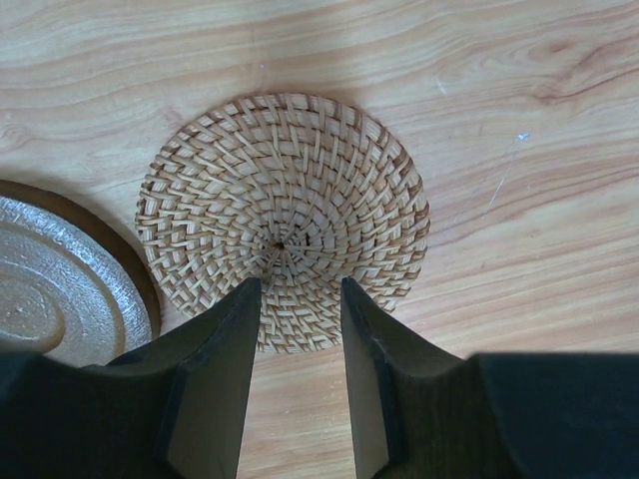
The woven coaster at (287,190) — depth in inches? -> 5.3 in.
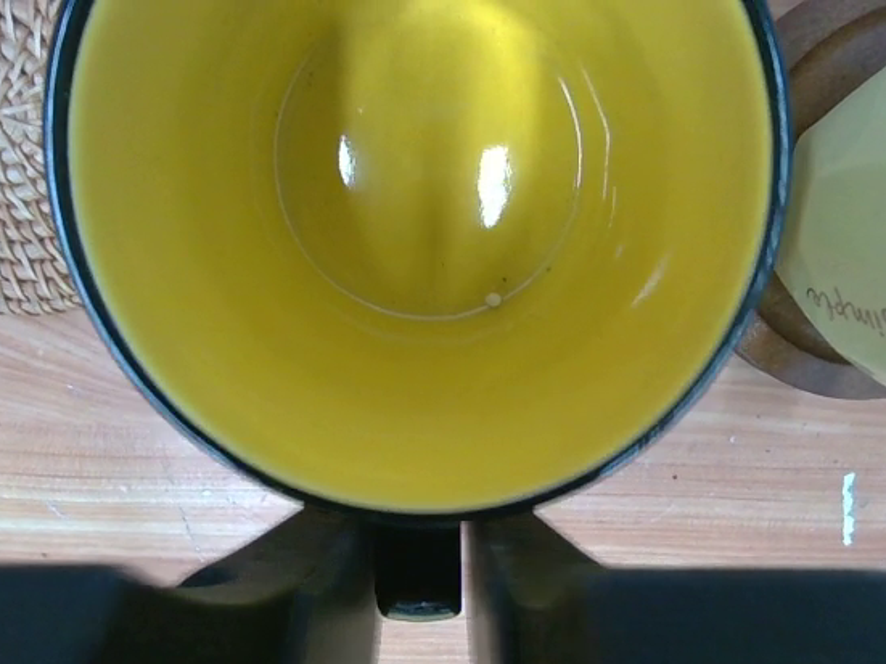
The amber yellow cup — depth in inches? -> 5.9 in.
